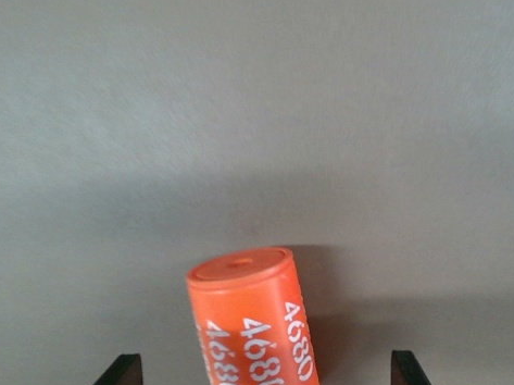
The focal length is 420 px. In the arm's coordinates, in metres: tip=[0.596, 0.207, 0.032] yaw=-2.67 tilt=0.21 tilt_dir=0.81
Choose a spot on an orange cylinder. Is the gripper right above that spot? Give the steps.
Orange cylinder: pixel (245, 295)
Where the gripper would land: (270, 360)
Offset right in the picture ≈ -0.009 m
Offset up in the picture ≈ 0.027 m
Picture right, in the arm's axes = (cos(yaw), sin(yaw)) = (cos(-2.67), sin(-2.67)) = (-0.891, -0.454)
Picture up, in the arm's axes = (-sin(yaw), cos(yaw)) = (0.454, -0.891)
Move = offset right · picture right + offset up · picture up = -0.009 · (-0.891, -0.454) + 0.027 · (0.454, -0.891) = (0.020, -0.020) m
Target = tip + move = (0.596, 0.207) + (0.020, -0.020) = (0.616, 0.187) m
Length of the move = √(0.020² + (-0.020)²) = 0.028 m
Lined up (within 0.02 m)? 0.028 ≥ 0.02, so no
